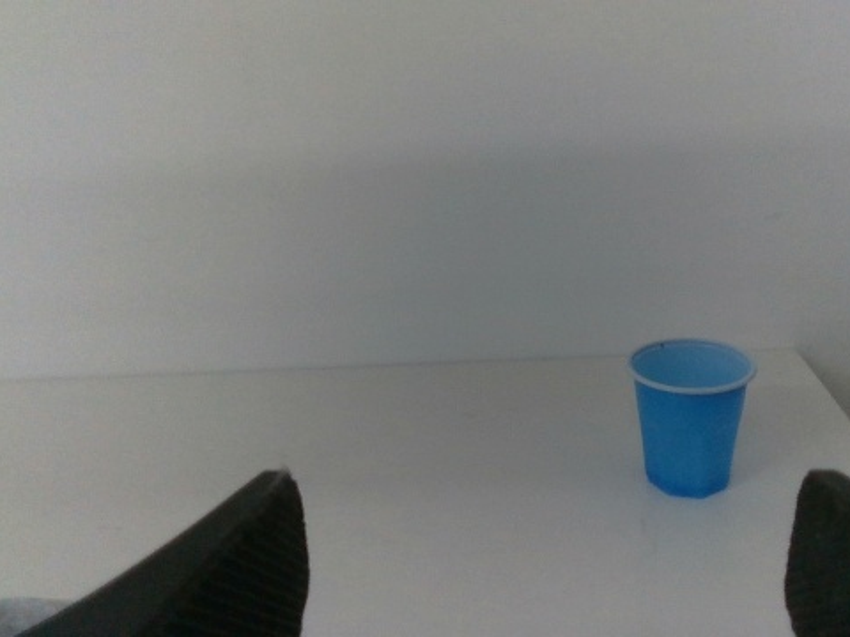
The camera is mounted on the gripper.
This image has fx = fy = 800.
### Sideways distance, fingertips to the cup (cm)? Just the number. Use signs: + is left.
-10.6

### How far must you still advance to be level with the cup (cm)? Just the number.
34.0

